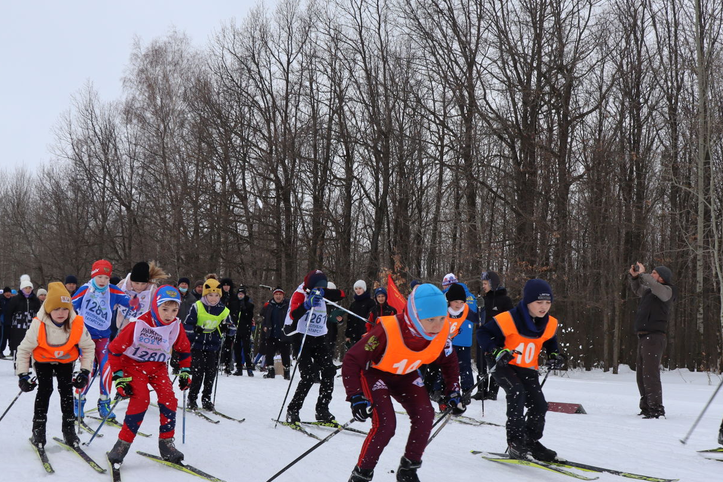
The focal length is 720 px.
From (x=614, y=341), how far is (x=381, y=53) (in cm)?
1472

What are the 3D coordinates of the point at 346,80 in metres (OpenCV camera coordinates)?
(-0.58, -6.45, 29.58)

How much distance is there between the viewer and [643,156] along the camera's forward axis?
23.7m

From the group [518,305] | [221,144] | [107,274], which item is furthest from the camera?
[221,144]

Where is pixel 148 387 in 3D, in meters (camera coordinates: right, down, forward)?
(-1.94, 1.35, 6.69)

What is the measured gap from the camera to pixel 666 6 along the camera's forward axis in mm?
24318

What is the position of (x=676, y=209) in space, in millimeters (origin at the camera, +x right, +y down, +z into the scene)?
(10350, -1035, 23078)

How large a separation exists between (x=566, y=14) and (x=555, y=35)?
0.83 metres

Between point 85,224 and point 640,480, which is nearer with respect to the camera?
point 640,480

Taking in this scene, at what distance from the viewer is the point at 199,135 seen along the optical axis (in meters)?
31.2

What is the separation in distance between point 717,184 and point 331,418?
17.8 m

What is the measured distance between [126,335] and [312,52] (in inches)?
1014

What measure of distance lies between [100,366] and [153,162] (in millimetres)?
26020

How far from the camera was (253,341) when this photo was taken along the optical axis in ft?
75.0

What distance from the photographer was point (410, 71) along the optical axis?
89.2 ft

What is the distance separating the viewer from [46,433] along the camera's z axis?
303 inches

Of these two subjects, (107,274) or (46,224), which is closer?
(107,274)

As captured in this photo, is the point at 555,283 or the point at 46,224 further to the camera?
the point at 46,224

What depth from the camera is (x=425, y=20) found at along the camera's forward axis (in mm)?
25430

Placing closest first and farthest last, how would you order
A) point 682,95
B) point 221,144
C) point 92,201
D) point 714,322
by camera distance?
point 714,322, point 682,95, point 221,144, point 92,201

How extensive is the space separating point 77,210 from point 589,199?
31043 mm

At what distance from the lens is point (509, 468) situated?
21.1 ft

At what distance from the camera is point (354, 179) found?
96.1 feet
